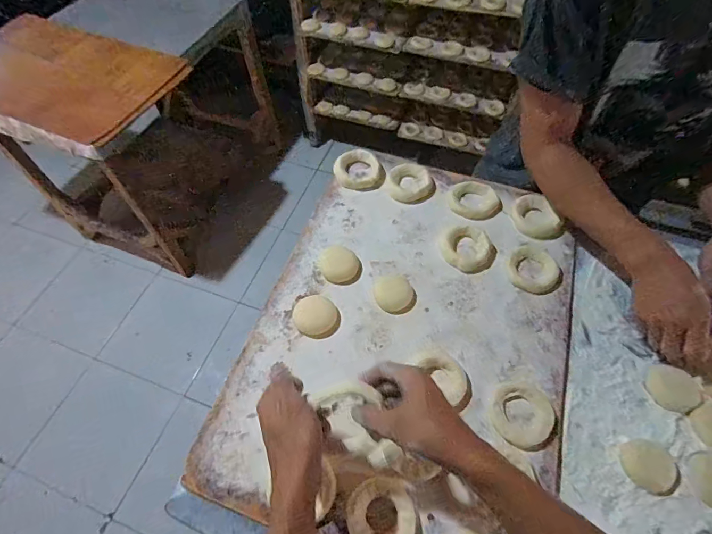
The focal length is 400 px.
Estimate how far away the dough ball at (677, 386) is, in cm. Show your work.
Edges: (646, 389), (702, 389)
Real size ~ 7.4 cm
Size in pixels = 702 - 646 = 56 px
Depth = focal length * real size / size in pixels = 400 * 7.4 / 56 = 52.9 cm
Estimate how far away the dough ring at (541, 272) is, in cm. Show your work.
Edges: (507, 269), (561, 269)
Real size ~ 8.2 cm
Size in pixels = 561 - 507 = 54 px
Depth = focal length * real size / size in pixels = 400 * 8.2 / 54 = 60.7 cm
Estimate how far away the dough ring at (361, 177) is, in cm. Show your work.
Edges: (333, 171), (384, 171)
Real size ~ 9.1 cm
Size in pixels = 384 - 333 = 51 px
Depth = focal length * real size / size in pixels = 400 * 9.1 / 51 = 71.4 cm
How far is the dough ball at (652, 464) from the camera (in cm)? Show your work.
Edges: (622, 443), (672, 493)
Real size ~ 8.3 cm
Size in pixels = sqrt((672 - 622)**2 + (493 - 443)**2) = 71 px
Depth = focal length * real size / size in pixels = 400 * 8.3 / 71 = 46.8 cm
